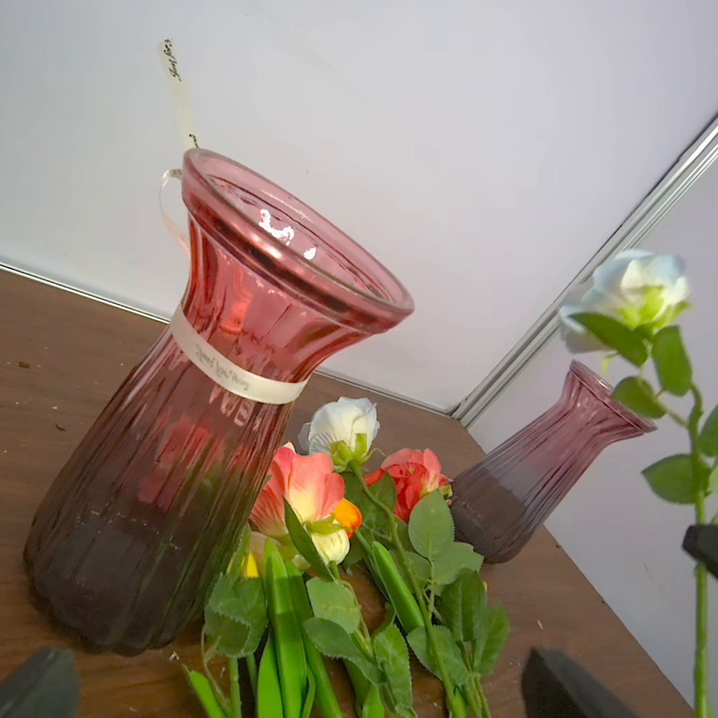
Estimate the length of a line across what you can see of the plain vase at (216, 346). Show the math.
Physical span: about 21.0 cm
Opposite edges: (39, 596), (313, 211)
Span in the image = sqrt((313 - 39)^2 + (596 - 211)^2) = 473 px
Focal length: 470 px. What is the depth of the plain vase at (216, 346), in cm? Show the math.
Distance = focal length * physical span / span in the image = 470 * 21.0 / 473 = 20.9 cm
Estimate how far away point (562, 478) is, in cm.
48.9
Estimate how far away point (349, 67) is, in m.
0.46
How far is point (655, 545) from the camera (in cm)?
65.0
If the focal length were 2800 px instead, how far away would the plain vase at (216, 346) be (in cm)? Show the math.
Distance = focal length * physical span / span in the image = 2800 * 21.0 / 473 = 124.3 cm
